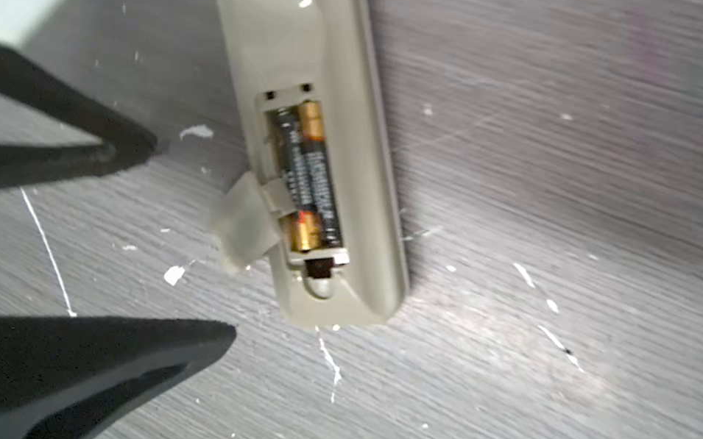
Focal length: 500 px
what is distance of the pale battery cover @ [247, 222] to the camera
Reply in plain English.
The estimated depth of the pale battery cover @ [247, 222] from the camera is 0.178 m.
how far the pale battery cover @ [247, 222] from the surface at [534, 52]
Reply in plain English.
The pale battery cover @ [247, 222] and the surface at [534, 52] sit about 0.108 m from each other.
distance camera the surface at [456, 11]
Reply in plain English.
From where the picture was taken, the surface at [456, 11] is about 0.155 m away.
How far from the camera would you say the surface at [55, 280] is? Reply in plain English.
The distance between the lens and the surface at [55, 280] is 0.263 m.
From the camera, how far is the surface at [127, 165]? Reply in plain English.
Seen from the camera, the surface at [127, 165] lies at a depth of 0.213 m.
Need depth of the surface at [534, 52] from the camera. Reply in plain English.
The distance between the camera and the surface at [534, 52] comes out to 0.147 m.
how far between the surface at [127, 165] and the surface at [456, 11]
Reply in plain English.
Going straight from the surface at [127, 165] to the surface at [456, 11] covers 0.140 m.
